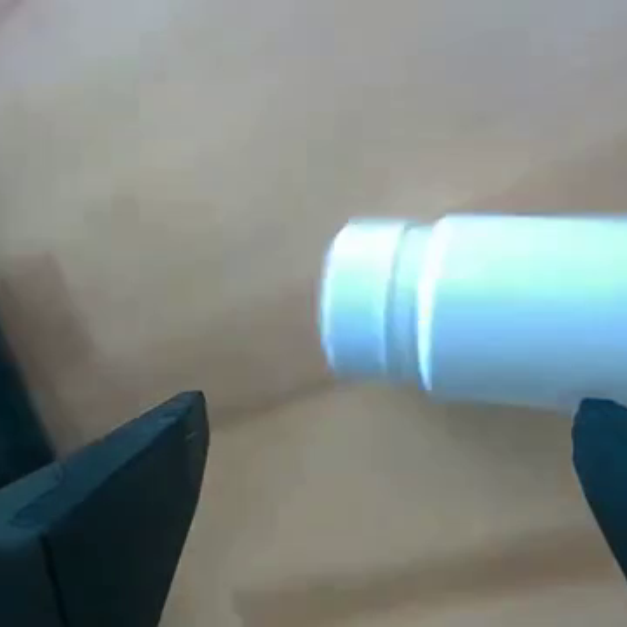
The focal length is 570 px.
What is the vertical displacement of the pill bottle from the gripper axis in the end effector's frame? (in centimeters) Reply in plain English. Estimate: 1.9 centimeters up.
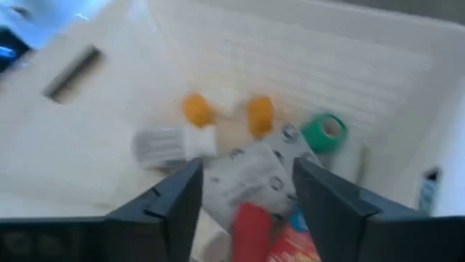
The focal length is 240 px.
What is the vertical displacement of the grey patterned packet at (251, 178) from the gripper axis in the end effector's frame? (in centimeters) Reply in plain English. Estimate: 11.2 centimeters down.
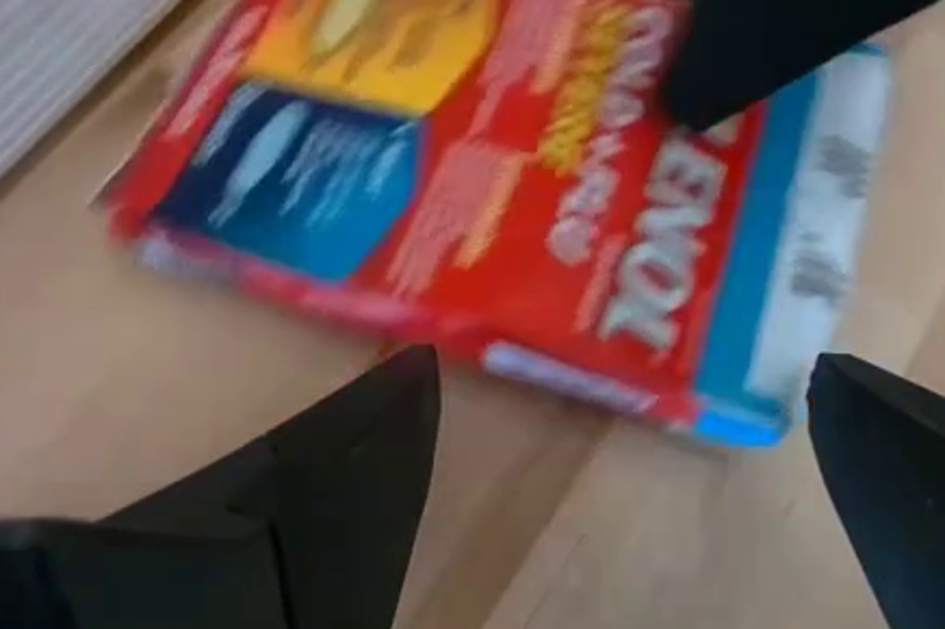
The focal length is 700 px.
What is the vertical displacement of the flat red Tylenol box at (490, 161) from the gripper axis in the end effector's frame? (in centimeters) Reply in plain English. Estimate: 2.6 centimeters up.
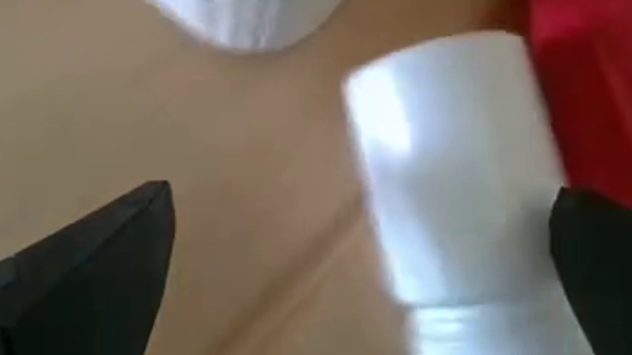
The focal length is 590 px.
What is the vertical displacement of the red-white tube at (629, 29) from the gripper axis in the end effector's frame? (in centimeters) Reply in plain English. Estimate: 2.8 centimeters up.
